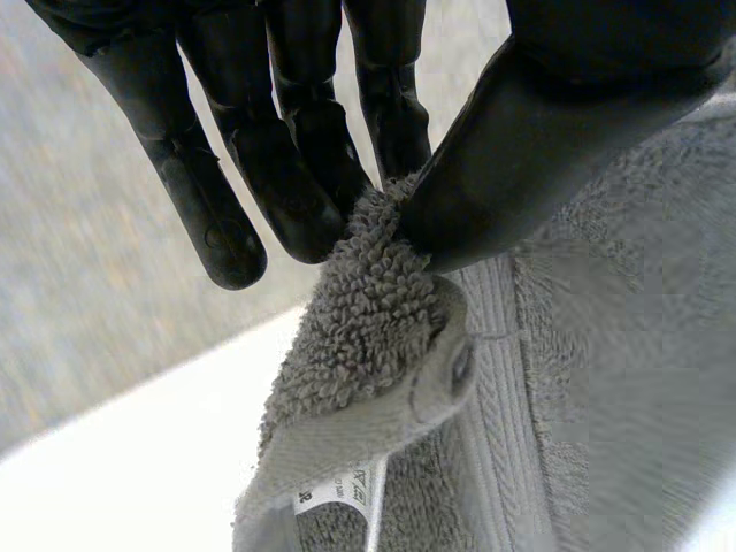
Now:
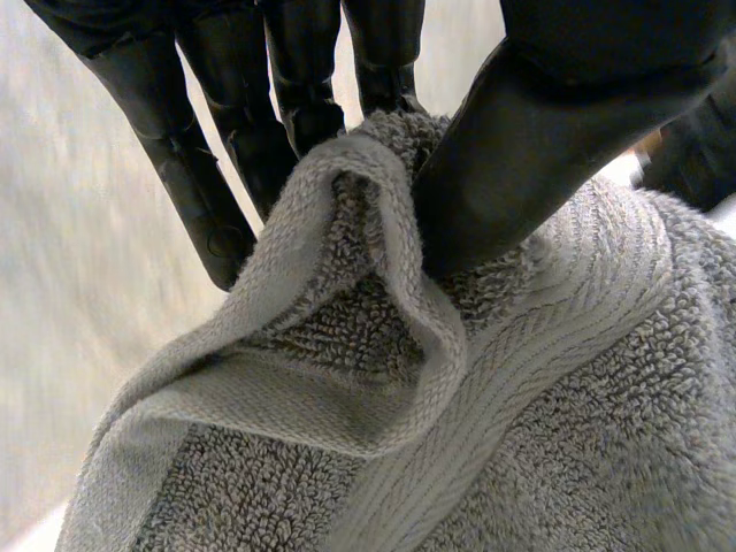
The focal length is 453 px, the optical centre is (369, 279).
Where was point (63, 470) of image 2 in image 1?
[291, 290]
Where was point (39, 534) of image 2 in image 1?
[275, 324]
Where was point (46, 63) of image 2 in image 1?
out of view
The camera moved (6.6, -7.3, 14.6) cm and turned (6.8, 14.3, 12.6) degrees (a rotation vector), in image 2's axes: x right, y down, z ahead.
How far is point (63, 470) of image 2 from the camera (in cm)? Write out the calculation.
Match in image 1: (291, 290)
Lens distortion: small
With the camera's turn undone = (291, 290) rotated by (-6.8, -14.3, -12.6) degrees = (177, 379)
Parallax in x = 177 - 63 = 114 px
Pixels from centre = 177 - 369 = -192 px
Depth = (focal length * move right - pixels from centre * move ahead) / parallax = (453 * 6.6 - (-192) * 14.6) / 114 = (2989.8 - (-2803.2)) / 114 = 5793 / 114 = 50.8 cm
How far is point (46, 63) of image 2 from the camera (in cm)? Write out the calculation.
Match in image 1: out of view, so can't triangulate
Estimated depth: about 52.7 cm
